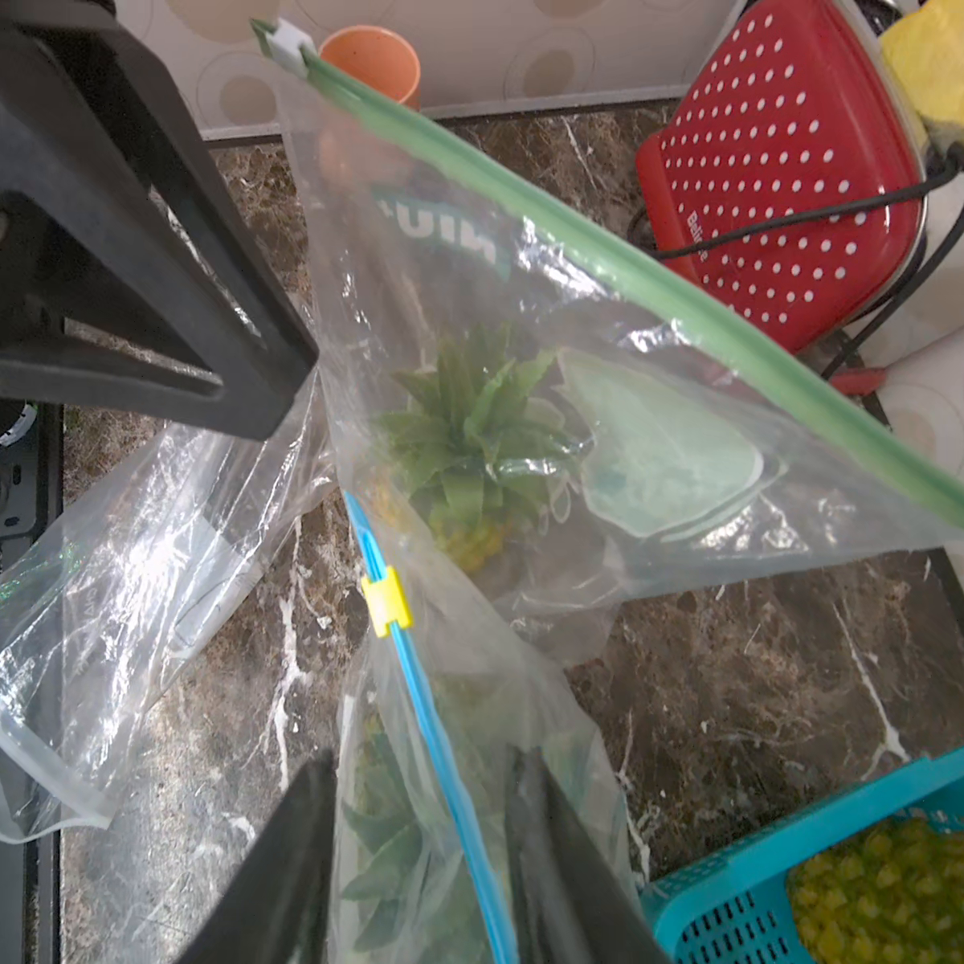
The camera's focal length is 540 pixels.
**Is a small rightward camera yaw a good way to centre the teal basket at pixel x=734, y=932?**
yes

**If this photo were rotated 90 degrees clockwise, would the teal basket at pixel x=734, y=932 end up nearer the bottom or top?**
bottom

